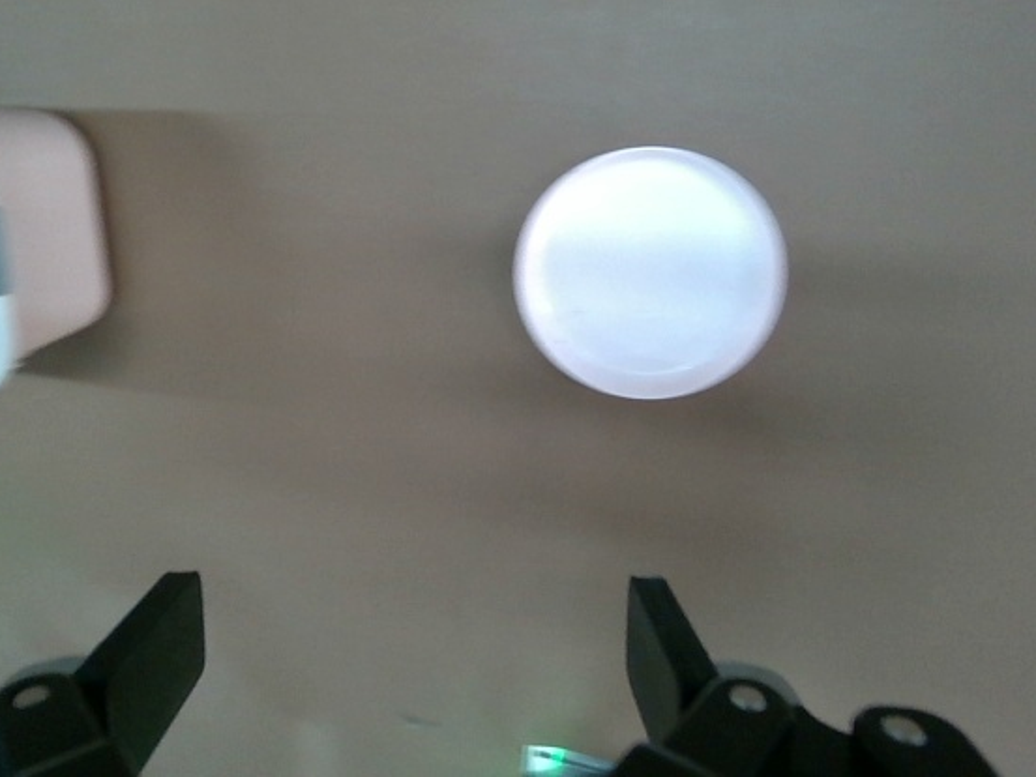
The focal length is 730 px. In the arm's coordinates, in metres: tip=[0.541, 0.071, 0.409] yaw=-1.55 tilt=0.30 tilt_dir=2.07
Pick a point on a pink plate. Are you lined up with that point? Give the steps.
Pink plate: at (652, 272)
Going straight down, the gripper lands at: (597, 278)
Offset right in the image ≈ 0.040 m
Offset up in the image ≈ 0.006 m
Image right, in the arm's axes = (cos(yaw), sin(yaw)) = (cos(-1.55), sin(-1.55)) = (0.021, -1.000)
Image up, in the arm's axes = (-sin(yaw), cos(yaw)) = (1.000, 0.021)
Move = offset right * image right + offset up * image up = 0.040 * (0.021, -1.000) + 0.006 * (1.000, 0.021) = (0.007, -0.040) m
New position = tip + move = (0.541, 0.071) + (0.007, -0.040) = (0.548, 0.031) m
Length of the move = sqrt(0.007^2 + (-0.040)^2) = 0.041 m
Lined up (within 0.02 m)? 0.041 >= 0.02, so no
